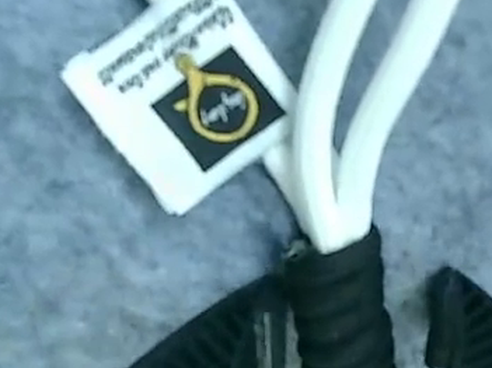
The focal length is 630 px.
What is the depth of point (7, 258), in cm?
12.8
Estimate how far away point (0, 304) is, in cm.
13.0
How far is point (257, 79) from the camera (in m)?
0.120
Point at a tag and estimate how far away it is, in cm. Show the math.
Position in the image: (189, 94)
Endpoints: (136, 20), (241, 169)
Size in the image = sqrt((241 - 136)^2 + (169 - 20)^2) = 182 px
Real size ≈ 3.3 cm
Distance from the camera = focal length * real size / size in the image = 630 * 3.3 / 182 = 11.4 cm
